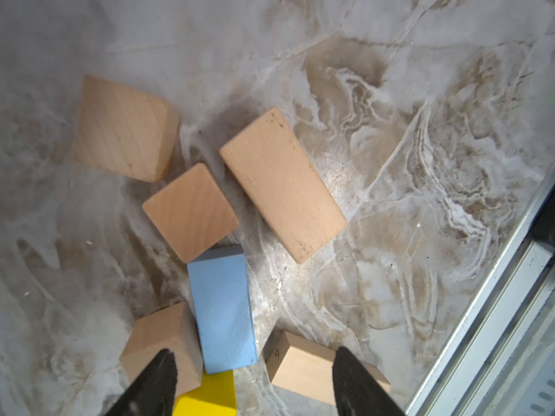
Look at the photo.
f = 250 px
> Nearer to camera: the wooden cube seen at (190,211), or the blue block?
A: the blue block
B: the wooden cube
B
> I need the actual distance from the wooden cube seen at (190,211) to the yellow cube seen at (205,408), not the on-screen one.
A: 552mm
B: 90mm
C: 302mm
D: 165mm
B
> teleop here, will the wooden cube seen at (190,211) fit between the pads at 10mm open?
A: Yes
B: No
B
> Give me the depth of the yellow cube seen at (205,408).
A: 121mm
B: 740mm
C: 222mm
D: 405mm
A
